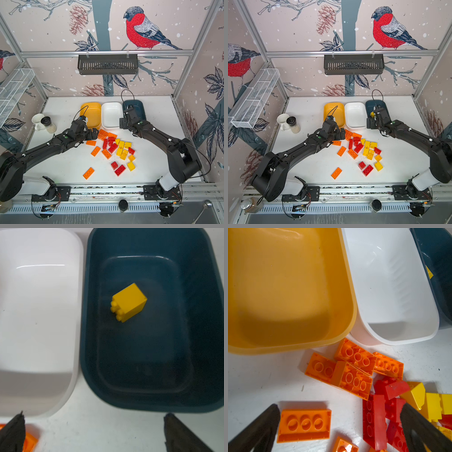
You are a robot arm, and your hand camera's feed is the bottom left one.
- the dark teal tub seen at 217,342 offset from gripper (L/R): 14.7 centimetres to the right
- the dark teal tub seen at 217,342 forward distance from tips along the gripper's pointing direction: 9.2 centimetres
